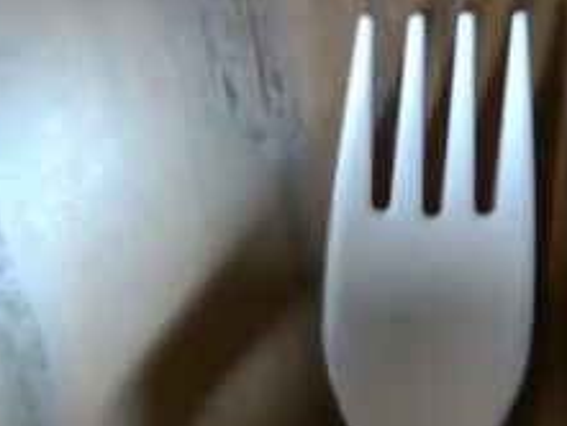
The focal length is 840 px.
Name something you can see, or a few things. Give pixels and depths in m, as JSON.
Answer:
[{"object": "fork", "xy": [424, 347], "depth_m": 0.110}]

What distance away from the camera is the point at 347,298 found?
10.9 centimetres

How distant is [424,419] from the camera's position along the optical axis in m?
0.112

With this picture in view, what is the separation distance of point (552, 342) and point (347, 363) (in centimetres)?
2.7

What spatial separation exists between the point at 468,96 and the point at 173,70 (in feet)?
0.120

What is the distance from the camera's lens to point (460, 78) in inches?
3.98

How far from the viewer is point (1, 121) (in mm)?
112

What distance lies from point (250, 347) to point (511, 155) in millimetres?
43

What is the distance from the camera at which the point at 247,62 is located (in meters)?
0.106

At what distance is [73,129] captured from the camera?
11.1 centimetres

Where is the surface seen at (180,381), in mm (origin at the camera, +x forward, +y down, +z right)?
(116, 24, -14)

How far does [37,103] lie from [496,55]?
58 mm

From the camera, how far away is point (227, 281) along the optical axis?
4.42 inches

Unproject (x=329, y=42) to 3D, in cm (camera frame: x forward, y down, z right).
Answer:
(10.4, -2.1, 0.6)

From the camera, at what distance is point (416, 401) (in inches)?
4.37
